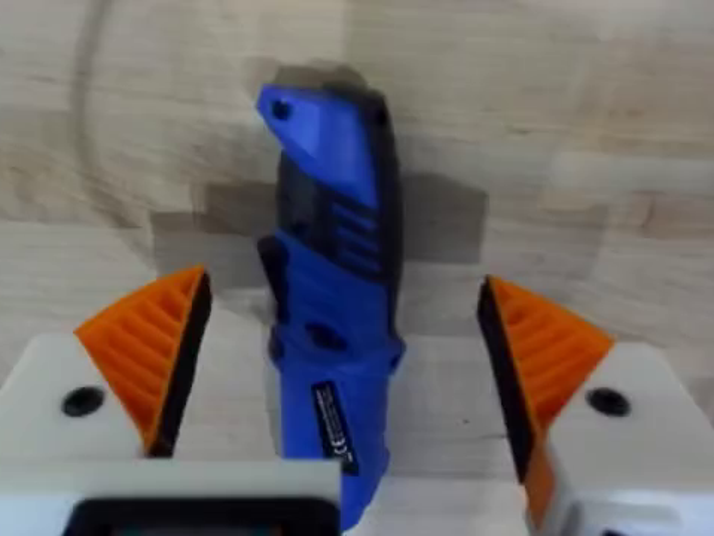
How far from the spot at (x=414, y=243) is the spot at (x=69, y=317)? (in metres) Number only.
0.156

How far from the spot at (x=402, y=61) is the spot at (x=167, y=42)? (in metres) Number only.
0.085

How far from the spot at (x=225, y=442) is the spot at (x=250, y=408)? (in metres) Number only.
0.026

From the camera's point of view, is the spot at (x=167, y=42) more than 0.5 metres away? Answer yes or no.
no

